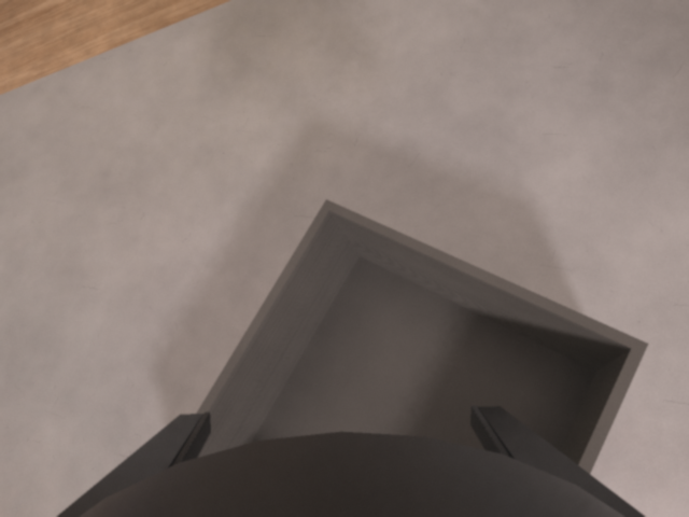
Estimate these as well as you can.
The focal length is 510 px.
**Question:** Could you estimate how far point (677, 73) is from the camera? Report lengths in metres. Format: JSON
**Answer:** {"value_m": 0.286}

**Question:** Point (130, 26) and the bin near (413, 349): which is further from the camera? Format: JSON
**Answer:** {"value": "point (130, 26)"}

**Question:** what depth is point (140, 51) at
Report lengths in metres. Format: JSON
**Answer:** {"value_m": 0.404}

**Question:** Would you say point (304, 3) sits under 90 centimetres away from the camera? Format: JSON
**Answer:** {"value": true}

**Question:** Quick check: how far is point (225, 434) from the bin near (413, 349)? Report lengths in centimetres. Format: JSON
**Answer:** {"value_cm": 10.3}

